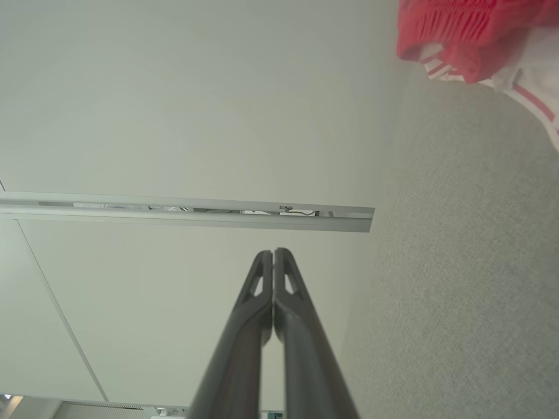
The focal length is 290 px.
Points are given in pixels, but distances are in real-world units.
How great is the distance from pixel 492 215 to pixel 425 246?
0.088 m

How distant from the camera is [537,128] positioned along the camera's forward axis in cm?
15.4

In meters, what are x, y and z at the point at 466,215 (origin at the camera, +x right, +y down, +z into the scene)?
(0.136, 0.004, 0.211)

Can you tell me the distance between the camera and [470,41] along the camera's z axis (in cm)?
13.3

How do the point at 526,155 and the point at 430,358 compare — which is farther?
the point at 430,358

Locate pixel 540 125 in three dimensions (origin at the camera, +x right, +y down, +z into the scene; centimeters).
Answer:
(14.0, -4.5, 15.2)

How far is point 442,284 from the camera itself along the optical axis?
236mm

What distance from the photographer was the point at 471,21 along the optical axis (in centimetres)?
13.0

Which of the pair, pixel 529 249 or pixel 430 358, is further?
pixel 430 358

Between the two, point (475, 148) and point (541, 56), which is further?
point (475, 148)

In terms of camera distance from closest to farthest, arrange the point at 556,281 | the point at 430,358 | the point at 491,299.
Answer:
the point at 556,281
the point at 491,299
the point at 430,358

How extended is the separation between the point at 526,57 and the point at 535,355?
0.159 m

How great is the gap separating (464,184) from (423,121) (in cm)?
10.8

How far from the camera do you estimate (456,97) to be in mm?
232

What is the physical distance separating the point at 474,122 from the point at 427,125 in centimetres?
7.9

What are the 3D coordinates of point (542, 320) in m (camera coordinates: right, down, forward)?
(0.135, 0.057, 0.145)

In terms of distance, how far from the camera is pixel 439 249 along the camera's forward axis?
24.2 centimetres

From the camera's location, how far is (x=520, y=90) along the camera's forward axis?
0.163 metres

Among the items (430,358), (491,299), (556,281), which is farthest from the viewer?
(430,358)

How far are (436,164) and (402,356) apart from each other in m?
0.204

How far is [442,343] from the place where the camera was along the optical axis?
23.1 centimetres

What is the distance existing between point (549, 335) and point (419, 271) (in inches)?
5.41

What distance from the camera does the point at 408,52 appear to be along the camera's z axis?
0.177 metres
